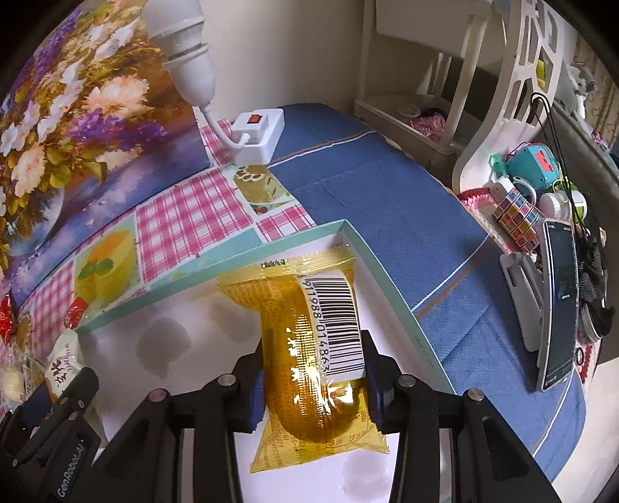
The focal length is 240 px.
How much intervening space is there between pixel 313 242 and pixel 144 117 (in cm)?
25.1

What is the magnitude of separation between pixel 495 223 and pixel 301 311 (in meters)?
0.30

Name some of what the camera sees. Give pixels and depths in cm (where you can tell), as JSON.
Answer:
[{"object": "barcode", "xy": [338, 325], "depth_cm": 9.4}, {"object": "stand", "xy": [524, 303]}]

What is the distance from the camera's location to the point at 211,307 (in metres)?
0.17

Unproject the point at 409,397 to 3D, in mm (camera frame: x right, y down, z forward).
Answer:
(32, 42, 67)

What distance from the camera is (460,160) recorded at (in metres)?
0.23

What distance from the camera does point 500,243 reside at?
226 mm

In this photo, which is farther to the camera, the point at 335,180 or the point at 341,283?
the point at 335,180

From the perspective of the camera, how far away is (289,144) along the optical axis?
29.0 cm

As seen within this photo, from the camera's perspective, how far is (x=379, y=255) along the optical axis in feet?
0.67

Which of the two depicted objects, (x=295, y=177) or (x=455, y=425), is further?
(x=295, y=177)

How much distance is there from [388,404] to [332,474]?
103mm

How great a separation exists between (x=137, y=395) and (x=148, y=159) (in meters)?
0.26

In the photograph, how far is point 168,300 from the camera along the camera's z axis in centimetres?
16.4

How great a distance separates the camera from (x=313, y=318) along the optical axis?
0.09m

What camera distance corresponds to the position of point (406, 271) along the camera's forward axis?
197 millimetres

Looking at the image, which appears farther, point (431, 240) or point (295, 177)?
point (295, 177)

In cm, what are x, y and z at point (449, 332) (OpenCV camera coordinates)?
(11.2, 5.0, 16.9)
